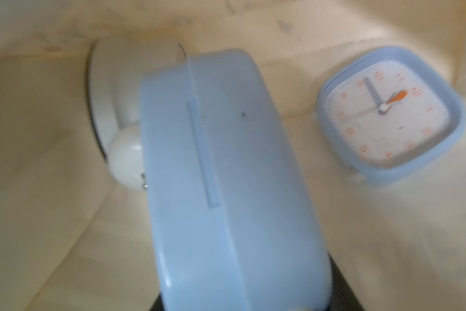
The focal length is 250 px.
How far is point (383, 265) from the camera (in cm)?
18.6
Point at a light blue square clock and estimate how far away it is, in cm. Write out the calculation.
Pixel: (391, 112)
Endpoints: (334, 149), (442, 79)
Span in pixels = √((442 − 334)² + (149 − 79)²) = 129 px
True span ≈ 9.7 cm
Depth = focal length × true span / span in pixels = 250 × 9.7 / 129 = 18.8 cm
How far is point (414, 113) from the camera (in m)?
0.199
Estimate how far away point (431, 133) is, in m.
0.193
